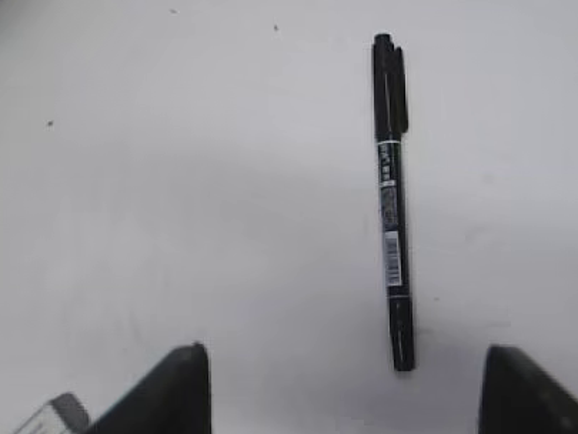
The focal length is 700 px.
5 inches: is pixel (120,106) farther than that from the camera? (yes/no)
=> yes
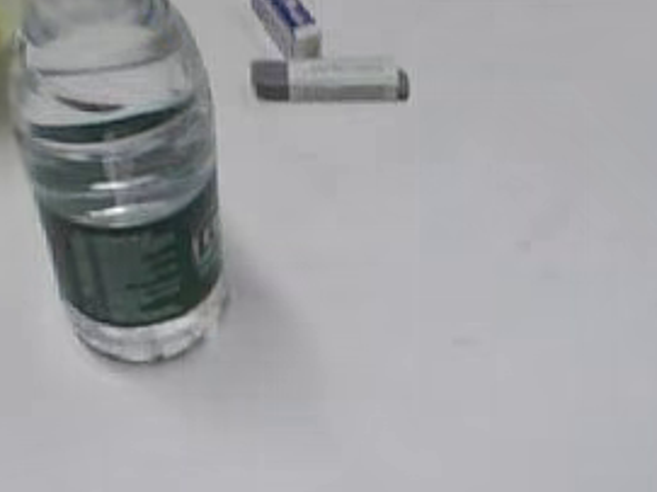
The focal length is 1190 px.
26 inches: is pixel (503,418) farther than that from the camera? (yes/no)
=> no
